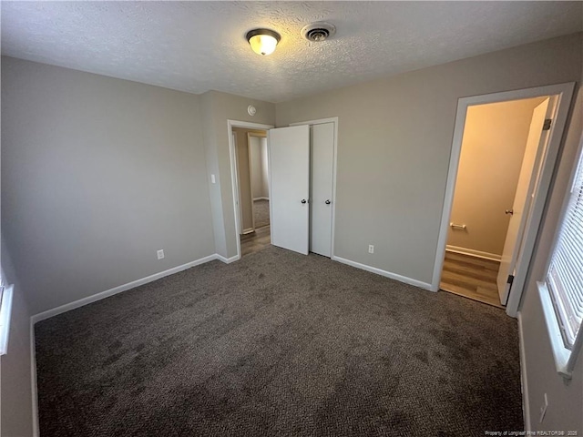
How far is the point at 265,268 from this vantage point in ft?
10.7

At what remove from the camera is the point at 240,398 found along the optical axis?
149 centimetres

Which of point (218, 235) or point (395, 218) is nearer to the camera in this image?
point (395, 218)

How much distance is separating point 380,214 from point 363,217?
0.22 m

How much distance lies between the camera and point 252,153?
26.8ft

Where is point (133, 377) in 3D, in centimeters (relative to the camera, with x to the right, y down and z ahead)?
(-112, 112, 164)

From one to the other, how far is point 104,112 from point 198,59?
3.90 ft

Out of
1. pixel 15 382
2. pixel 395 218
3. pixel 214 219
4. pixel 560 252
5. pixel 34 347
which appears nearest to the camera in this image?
pixel 15 382

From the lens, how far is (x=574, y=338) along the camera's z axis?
1038 mm

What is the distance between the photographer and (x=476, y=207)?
3.44 metres

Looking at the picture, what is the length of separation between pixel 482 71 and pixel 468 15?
2.67 feet

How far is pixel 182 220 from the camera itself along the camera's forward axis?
3.17m

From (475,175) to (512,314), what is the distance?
2026 millimetres

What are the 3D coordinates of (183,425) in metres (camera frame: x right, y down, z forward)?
(-0.62, 1.20, 1.34)

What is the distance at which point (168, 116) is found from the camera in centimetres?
281

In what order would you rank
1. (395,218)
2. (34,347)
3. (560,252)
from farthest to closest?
1. (395,218)
2. (34,347)
3. (560,252)

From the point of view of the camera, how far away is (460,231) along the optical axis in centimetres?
365

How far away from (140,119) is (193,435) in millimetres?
2901

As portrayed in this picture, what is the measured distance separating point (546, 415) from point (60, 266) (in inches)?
146

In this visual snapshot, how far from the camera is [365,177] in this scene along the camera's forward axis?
2.89m

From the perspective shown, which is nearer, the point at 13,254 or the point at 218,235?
the point at 13,254

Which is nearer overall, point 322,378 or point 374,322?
point 322,378

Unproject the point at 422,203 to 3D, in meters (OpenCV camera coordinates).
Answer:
(1.43, -0.16, 2.54)
